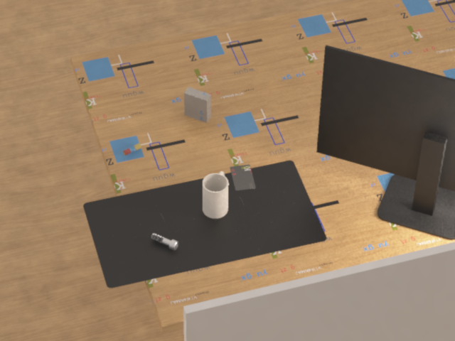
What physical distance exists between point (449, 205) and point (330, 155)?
1.104 feet

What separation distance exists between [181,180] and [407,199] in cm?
59.4

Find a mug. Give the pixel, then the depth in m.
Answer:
(215, 195), 3.667 m

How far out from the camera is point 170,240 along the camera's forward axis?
11.998 ft

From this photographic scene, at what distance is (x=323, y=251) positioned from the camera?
366.2 cm

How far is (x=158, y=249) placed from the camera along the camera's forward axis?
3.663 metres

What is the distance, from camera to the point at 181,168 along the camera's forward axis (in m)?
3.851

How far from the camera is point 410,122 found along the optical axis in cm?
356.2

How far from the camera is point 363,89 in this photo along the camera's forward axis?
11.617ft

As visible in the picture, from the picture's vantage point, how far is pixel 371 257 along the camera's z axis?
365.2cm

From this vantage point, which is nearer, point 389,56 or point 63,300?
point 389,56

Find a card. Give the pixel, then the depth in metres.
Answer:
(242,177), 3.828 metres

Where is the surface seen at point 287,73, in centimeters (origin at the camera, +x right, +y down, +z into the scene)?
(17.0, -27.4, 409.9)

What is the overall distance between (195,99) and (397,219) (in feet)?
2.109

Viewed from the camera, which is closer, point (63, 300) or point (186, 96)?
point (186, 96)

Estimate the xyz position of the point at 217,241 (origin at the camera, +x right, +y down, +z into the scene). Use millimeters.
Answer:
(-26, 181, 3681)

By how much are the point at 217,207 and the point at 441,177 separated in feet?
1.873

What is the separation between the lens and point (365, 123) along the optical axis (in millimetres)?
3621

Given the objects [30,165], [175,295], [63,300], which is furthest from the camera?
[30,165]
